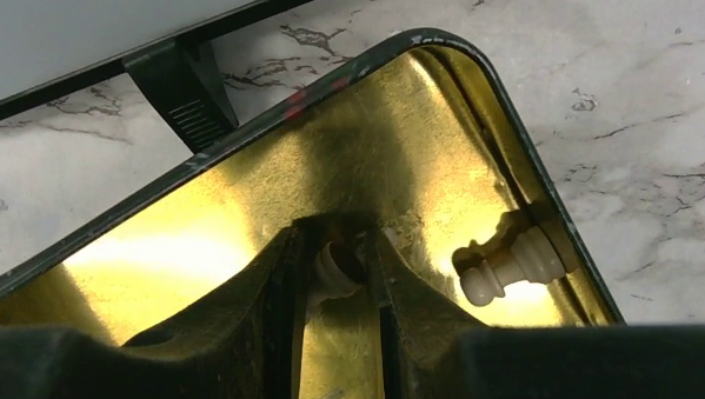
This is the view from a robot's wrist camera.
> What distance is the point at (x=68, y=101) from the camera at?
148 mm
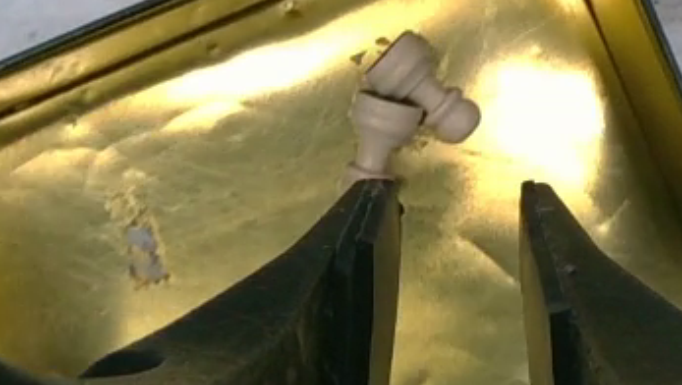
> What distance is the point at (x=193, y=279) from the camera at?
216 mm
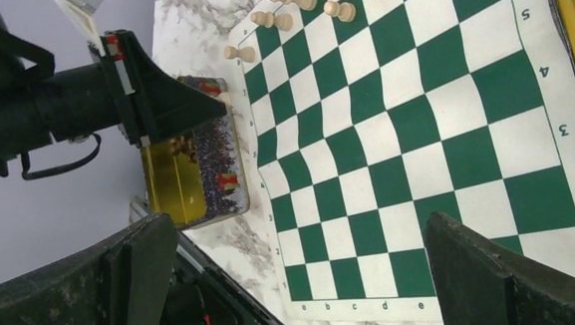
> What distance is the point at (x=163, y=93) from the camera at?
400 mm
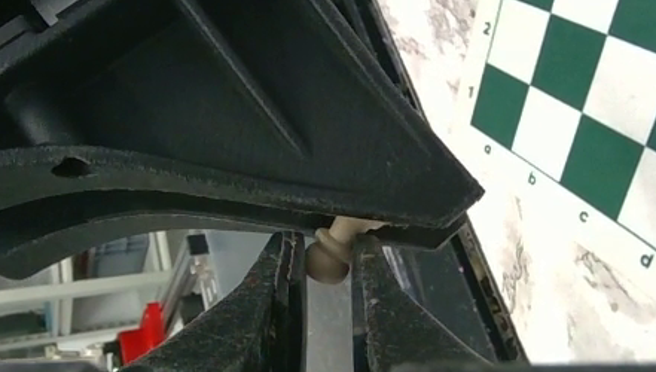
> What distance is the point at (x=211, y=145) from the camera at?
136 mm
